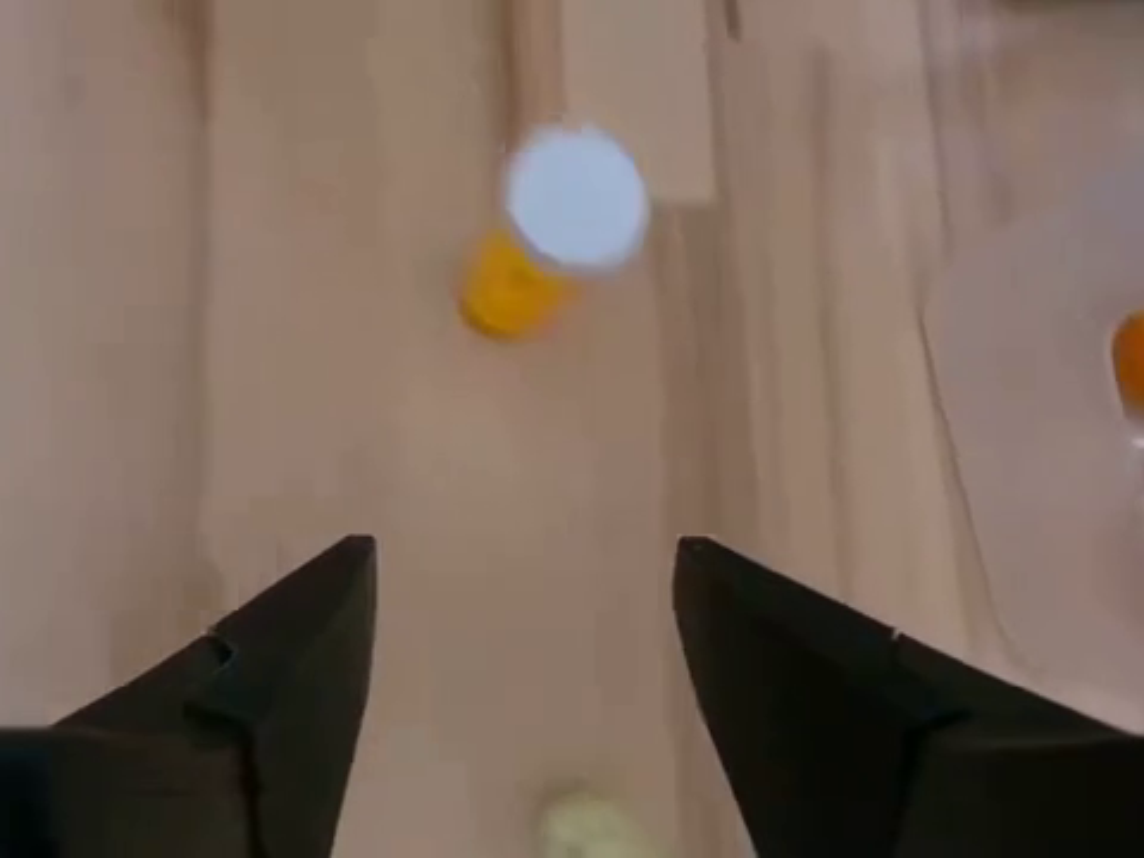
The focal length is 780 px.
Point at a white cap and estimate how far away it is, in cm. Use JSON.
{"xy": [575, 189], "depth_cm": 13.7}
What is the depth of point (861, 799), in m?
0.07
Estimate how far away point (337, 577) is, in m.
0.09
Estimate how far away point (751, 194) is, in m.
0.21
